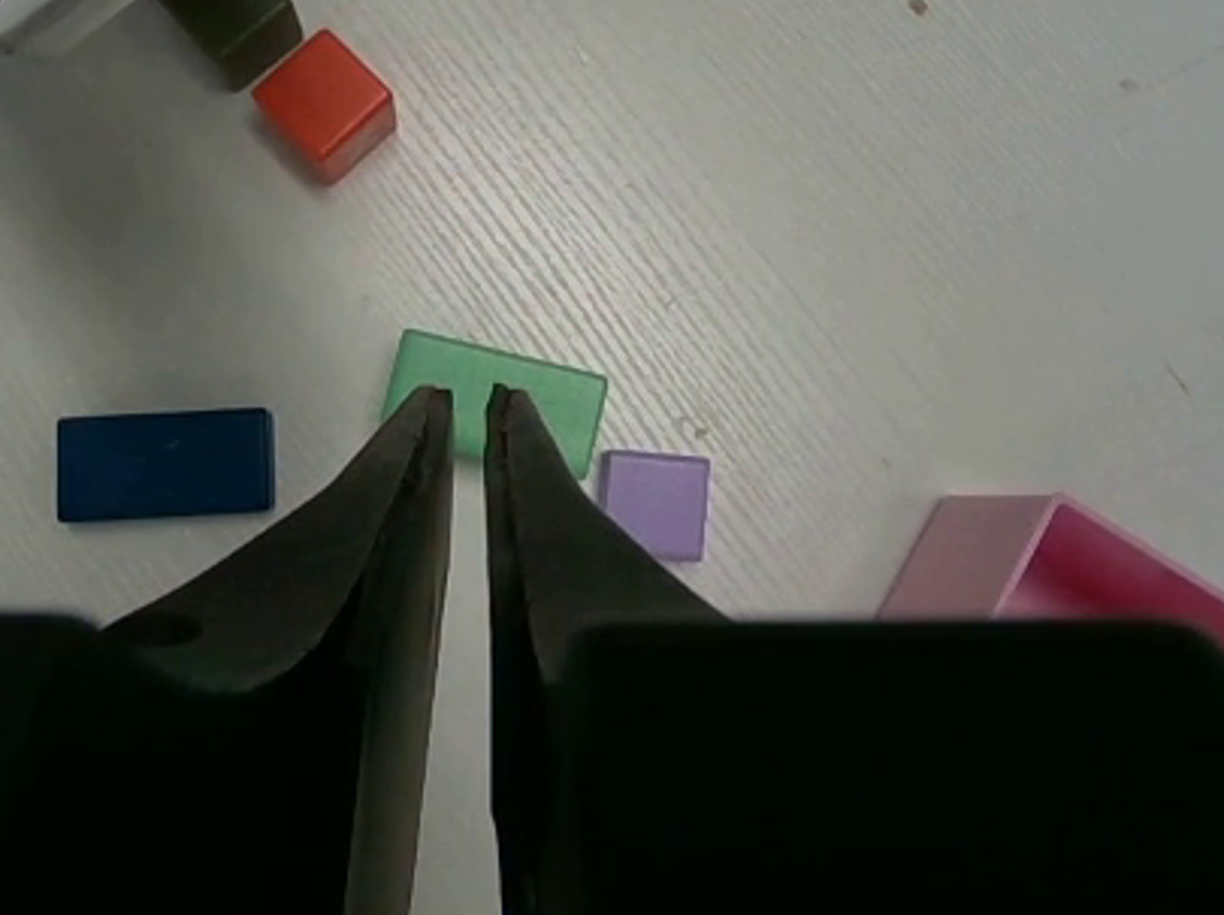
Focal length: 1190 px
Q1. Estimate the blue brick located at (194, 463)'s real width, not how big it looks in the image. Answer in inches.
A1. 1.1

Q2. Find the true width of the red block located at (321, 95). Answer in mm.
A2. 35

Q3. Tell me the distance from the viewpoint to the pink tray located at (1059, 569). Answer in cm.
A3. 34.7

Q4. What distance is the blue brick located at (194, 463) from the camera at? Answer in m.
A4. 0.336

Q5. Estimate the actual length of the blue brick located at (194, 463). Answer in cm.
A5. 6.1

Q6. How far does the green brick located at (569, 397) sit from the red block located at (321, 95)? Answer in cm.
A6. 11.2

